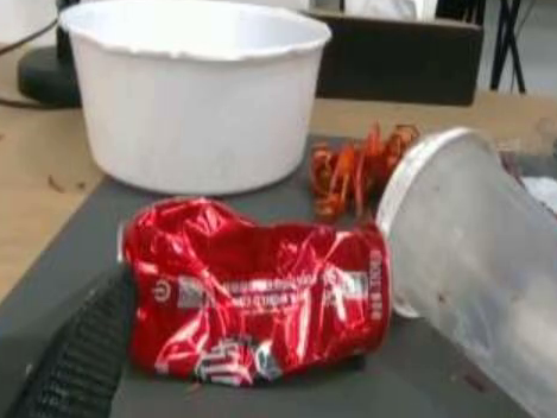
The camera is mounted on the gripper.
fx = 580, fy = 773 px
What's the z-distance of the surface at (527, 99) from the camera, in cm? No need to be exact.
79 cm
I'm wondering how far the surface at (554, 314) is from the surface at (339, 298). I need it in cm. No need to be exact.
10 cm
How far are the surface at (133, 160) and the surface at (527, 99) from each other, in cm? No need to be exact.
58 cm
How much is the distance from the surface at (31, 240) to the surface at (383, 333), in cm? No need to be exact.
25 cm
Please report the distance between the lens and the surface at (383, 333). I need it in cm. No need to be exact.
28 cm
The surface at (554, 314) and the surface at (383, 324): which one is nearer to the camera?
the surface at (554, 314)
